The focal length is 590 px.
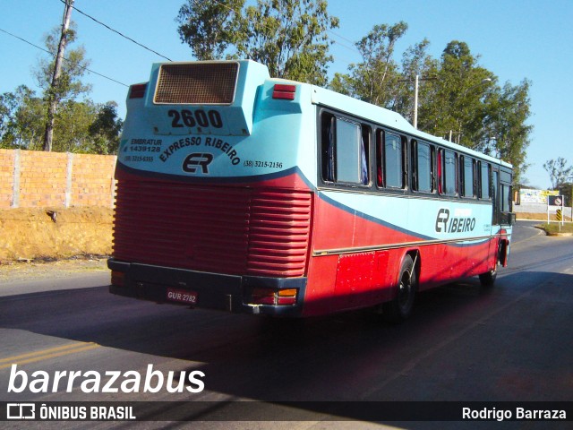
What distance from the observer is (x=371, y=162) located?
812 cm

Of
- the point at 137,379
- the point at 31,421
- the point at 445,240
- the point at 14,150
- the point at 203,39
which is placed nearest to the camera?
the point at 31,421

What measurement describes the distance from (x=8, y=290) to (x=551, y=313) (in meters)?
10.1

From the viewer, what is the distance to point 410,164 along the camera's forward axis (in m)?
9.57

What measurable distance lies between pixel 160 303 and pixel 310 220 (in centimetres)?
210

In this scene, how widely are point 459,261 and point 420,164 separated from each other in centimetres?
326

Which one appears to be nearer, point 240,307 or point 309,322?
point 240,307

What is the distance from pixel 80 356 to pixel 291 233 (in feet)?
8.84

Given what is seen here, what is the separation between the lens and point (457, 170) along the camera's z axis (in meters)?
12.1

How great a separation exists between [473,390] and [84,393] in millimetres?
3825

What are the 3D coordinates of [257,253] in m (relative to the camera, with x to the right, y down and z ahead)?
(-0.31, 0.41, 6.41)

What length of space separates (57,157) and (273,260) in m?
15.5

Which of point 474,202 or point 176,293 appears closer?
point 176,293

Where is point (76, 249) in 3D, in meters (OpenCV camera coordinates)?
(-6.75, 1.11, 19.08)

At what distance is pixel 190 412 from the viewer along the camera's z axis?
5.09 metres

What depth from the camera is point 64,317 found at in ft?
28.3

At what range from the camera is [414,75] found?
53688mm

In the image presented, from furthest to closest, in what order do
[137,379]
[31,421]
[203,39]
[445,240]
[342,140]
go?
[203,39] → [445,240] → [342,140] → [137,379] → [31,421]

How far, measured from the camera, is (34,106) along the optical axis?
47156 millimetres

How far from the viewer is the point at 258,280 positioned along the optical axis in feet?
20.8

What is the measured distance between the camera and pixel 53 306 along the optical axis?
31.1ft

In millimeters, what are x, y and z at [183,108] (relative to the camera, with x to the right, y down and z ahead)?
(-1186, -1228, 6871)

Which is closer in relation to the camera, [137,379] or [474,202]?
[137,379]
